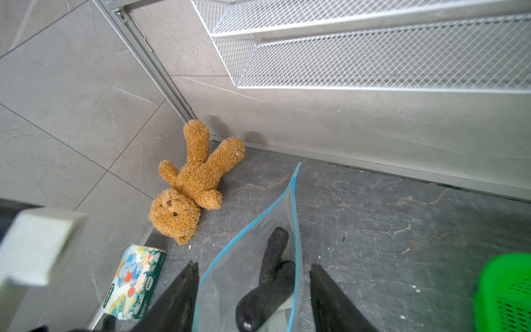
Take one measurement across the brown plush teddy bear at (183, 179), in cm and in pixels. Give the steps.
Actual size ≈ 20.2 cm
Opposite edges: (158, 168), (222, 197)
Size in pixels = √((222 − 158)² + (197 − 168)²) = 70 px
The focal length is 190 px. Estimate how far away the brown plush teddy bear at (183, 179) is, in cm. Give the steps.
Depth = focal length × actual size ÷ size in pixels = 190 × 20.2 ÷ 70 = 54.8 cm
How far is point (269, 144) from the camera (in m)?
0.61
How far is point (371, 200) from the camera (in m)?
0.43
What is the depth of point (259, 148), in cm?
61.1
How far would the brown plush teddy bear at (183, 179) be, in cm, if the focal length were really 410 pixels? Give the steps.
Depth = focal length × actual size ÷ size in pixels = 410 × 20.2 ÷ 70 = 118.3 cm
